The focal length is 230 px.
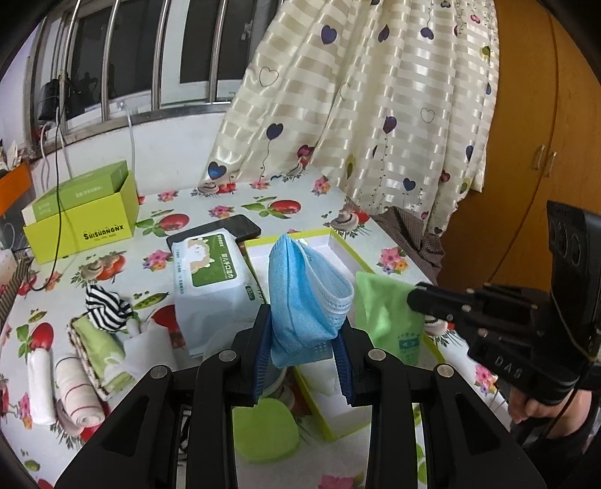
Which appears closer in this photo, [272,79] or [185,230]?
[185,230]

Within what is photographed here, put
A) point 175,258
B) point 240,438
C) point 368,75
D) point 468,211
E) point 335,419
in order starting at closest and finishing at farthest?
point 240,438 < point 335,419 < point 175,258 < point 368,75 < point 468,211

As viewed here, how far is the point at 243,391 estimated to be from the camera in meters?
0.065

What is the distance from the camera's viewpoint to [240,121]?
46.7 centimetres

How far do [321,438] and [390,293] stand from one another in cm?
15.3

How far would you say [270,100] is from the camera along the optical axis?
441 mm

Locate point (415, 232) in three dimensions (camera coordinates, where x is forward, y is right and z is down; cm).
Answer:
(64.7, 35.8, -6.1)

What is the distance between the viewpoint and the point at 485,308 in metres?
0.134

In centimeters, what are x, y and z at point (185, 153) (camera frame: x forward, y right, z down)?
(48.0, -27.7, -24.3)

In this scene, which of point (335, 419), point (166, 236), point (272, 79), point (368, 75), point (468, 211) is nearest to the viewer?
point (335, 419)

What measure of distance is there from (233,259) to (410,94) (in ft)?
2.346

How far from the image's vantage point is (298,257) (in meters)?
0.116

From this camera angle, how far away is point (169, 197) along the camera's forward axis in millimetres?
502

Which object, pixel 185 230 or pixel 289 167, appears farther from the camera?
pixel 289 167

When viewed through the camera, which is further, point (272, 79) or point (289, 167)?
point (289, 167)

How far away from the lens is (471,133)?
576mm

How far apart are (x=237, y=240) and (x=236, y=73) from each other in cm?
47.7

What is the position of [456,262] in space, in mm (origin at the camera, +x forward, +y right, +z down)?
(868, 712, 44)

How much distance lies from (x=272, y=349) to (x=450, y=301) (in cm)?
12.5

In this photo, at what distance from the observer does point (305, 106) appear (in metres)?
0.458

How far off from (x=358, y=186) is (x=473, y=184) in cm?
54.6

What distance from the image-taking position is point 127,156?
0.411 metres

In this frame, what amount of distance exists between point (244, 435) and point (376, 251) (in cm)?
35.0
